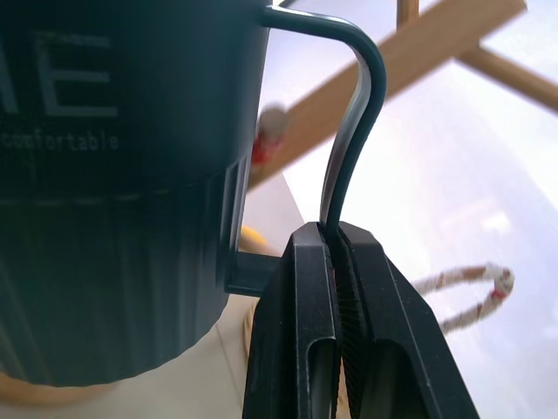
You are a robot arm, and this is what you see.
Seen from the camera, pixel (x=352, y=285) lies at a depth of 6.7cm.
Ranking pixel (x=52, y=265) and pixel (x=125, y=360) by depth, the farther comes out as pixel (x=125, y=360).
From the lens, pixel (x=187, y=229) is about 7.7cm away.
